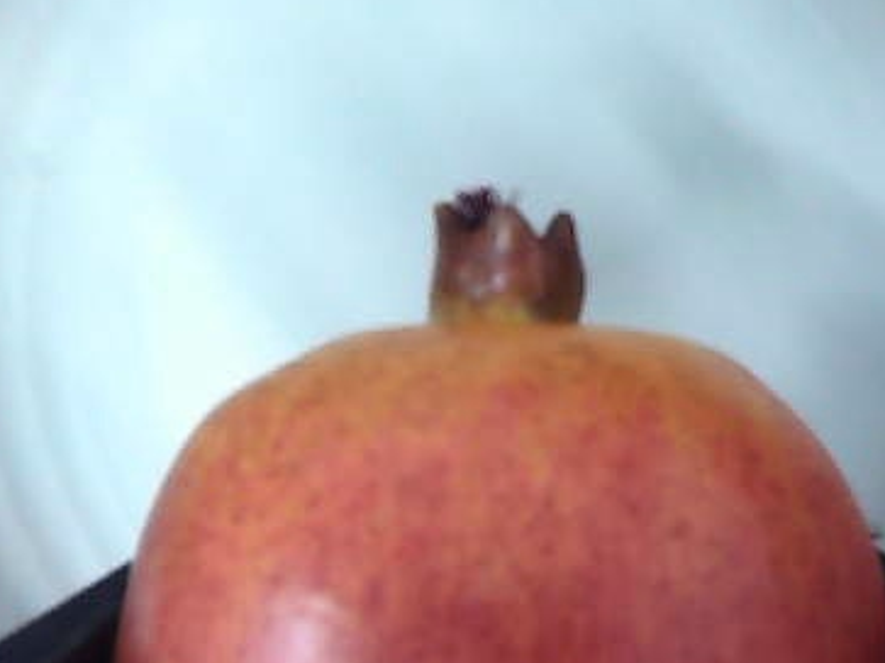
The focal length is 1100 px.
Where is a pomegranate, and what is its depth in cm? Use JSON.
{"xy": [510, 622], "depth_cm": 8.0}
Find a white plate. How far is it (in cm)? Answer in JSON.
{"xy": [249, 1], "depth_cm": 19.7}
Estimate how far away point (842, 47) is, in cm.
18.5
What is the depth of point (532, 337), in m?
0.099
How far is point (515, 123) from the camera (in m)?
0.191
